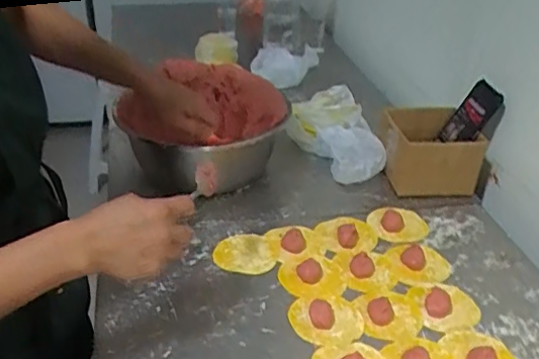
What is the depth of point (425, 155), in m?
0.922
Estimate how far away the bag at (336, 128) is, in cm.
100.3
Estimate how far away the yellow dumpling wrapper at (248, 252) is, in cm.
79.8
